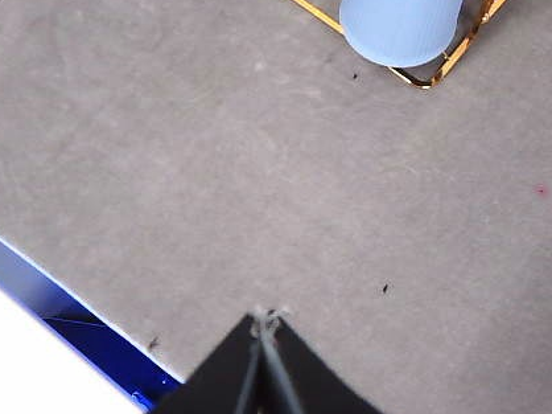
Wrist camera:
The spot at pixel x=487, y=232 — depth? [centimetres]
Approx. 42.0 centimetres

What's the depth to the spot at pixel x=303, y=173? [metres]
Approx. 0.437 metres

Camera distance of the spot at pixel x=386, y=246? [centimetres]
Approx. 41.9 centimetres

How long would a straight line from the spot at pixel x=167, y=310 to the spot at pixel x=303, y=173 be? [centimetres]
Approx. 13.8 centimetres

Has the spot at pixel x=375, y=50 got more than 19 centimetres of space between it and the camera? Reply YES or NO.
YES

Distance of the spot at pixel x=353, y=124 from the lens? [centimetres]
Approx. 44.8 centimetres

